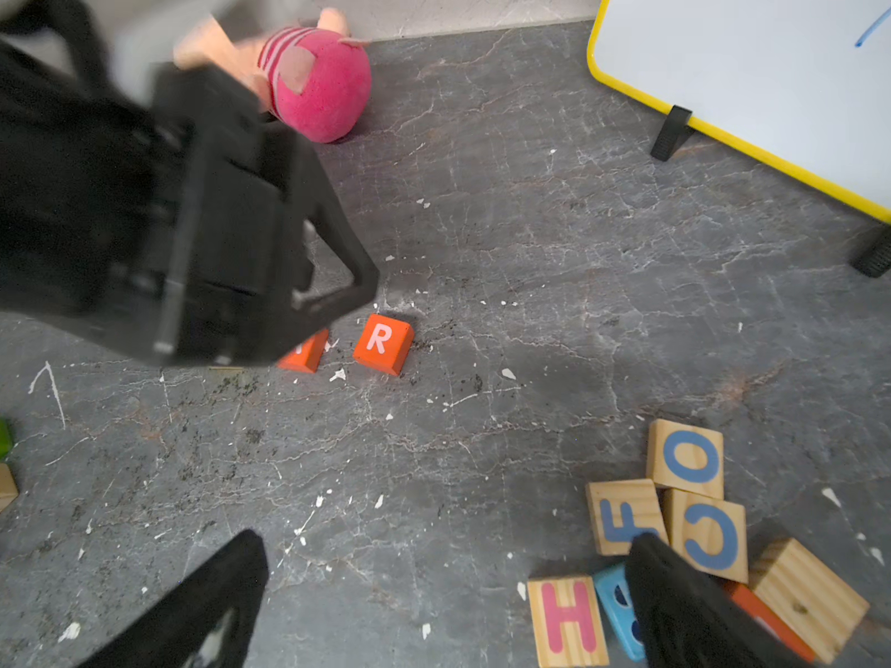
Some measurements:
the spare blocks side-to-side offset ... Right 11.4 cm.
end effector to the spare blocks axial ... 7.4 cm.
